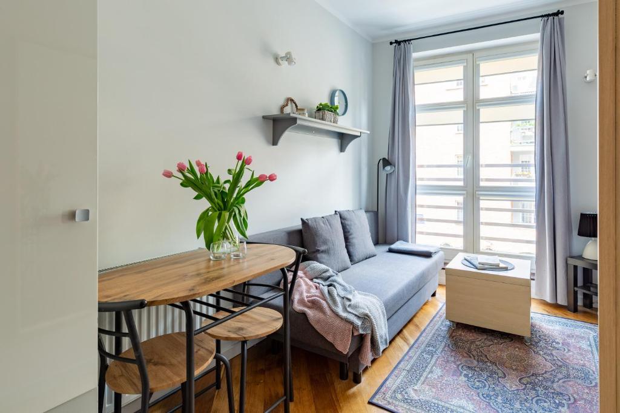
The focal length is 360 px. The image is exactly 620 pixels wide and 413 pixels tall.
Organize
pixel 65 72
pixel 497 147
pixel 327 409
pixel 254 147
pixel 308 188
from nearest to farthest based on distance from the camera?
pixel 65 72 < pixel 327 409 < pixel 254 147 < pixel 308 188 < pixel 497 147

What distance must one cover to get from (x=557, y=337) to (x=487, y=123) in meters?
2.21

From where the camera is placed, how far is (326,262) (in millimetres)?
2748

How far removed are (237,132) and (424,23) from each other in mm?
2678

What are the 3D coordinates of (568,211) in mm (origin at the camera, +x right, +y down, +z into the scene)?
(2388, 45, 3328)

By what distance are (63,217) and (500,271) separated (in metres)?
2.87

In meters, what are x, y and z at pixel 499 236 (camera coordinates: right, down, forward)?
(2.03, 0.32, 3.86)

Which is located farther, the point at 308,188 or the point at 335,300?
the point at 308,188

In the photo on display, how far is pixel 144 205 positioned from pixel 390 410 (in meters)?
1.67

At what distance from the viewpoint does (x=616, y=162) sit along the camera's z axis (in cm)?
81

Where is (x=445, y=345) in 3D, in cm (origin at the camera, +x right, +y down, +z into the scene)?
(98, 100, 260)

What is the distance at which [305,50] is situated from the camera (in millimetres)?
3119

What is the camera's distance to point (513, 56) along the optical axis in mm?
3711

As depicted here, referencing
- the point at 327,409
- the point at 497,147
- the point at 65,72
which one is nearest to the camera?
the point at 65,72

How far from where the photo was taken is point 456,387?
6.81ft

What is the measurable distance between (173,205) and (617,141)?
6.27 ft

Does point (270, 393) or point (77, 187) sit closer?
point (77, 187)

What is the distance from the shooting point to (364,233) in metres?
3.43

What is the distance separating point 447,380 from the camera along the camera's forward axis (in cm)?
215

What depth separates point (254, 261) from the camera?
166 centimetres

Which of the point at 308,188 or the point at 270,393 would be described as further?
the point at 308,188

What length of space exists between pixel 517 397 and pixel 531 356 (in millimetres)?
581

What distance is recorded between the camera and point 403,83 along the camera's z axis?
4.04 m
